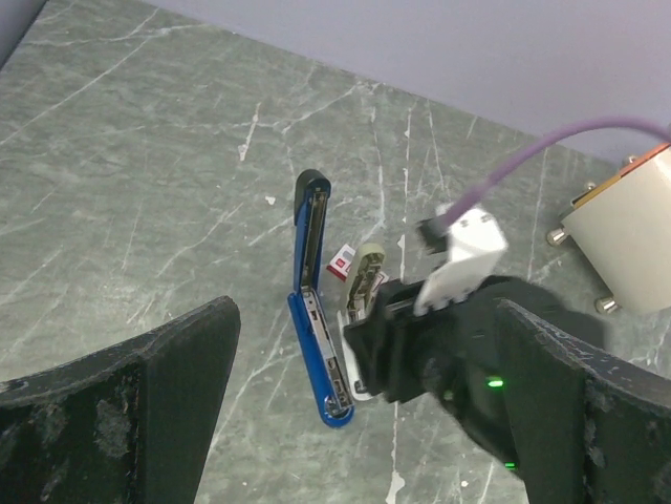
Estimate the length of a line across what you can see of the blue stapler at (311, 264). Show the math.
Physical span ≈ 25.7 cm
Opposite edges: (302, 173), (328, 425)
Span in pixels = √((328 - 302)² + (425 - 173)²) = 253 px
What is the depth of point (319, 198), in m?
0.424
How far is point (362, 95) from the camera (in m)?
0.702
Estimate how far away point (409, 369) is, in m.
0.333
